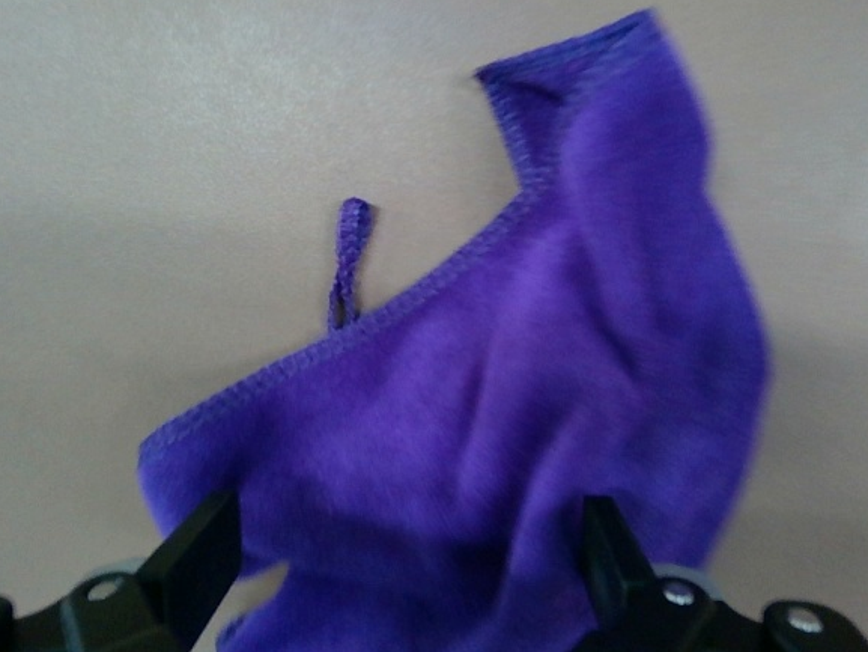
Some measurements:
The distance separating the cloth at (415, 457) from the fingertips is 2.2 cm.
